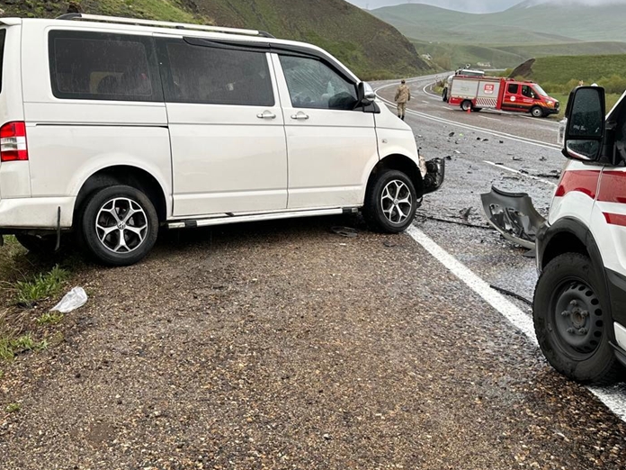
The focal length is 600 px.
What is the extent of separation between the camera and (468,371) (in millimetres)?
3876

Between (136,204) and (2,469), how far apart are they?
3011 mm

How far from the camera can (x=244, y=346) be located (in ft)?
13.4

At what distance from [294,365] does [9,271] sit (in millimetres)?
3478

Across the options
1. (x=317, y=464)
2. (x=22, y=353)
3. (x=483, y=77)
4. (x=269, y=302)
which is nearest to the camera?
(x=317, y=464)

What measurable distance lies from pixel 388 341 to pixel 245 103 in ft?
9.66

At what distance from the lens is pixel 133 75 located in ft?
17.6

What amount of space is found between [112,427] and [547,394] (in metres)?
2.45

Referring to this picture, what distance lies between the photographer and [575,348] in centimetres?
370

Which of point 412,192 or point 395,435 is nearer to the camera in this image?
point 395,435

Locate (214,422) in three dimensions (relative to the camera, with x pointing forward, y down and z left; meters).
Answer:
(3.18, 1.00, 0.53)

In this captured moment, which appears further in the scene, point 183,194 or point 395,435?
point 183,194

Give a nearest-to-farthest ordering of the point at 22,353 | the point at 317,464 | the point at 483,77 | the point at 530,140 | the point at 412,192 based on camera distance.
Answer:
the point at 317,464, the point at 22,353, the point at 412,192, the point at 530,140, the point at 483,77

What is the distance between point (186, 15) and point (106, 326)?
68.1m

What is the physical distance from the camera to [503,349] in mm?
4214

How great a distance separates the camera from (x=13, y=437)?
303 cm

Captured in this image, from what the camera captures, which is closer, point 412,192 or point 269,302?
point 269,302

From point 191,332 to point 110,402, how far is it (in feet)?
3.31

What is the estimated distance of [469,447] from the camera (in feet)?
10.1

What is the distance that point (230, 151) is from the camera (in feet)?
19.2

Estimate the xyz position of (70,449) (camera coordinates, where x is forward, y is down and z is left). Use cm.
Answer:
(292, 108, 123)

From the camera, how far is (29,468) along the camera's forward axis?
2778mm

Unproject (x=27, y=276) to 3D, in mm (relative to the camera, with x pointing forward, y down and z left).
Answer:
(5464, 399, 2721)
